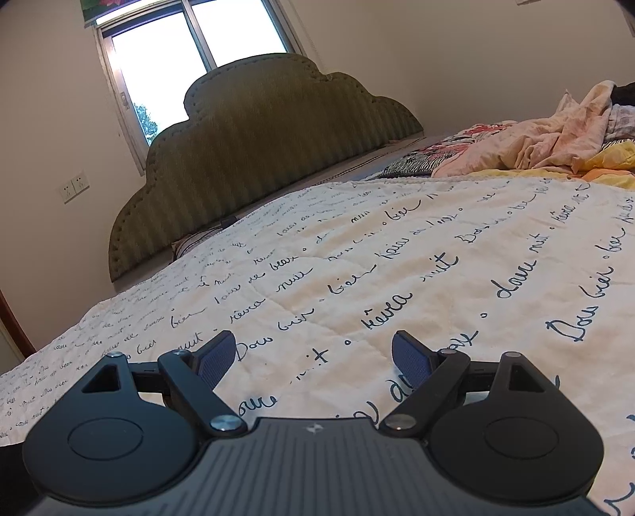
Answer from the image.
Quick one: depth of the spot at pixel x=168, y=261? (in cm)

approximately 133.6 cm

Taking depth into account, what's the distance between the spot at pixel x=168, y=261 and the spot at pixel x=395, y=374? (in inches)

approximately 55.6 in

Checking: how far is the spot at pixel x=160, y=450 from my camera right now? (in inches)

approximately 1.7 in

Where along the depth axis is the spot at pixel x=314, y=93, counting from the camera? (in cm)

approximately 154.7 cm

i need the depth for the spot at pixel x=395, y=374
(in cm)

approximately 15.4 cm

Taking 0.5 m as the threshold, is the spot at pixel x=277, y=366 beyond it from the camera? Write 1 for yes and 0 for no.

0

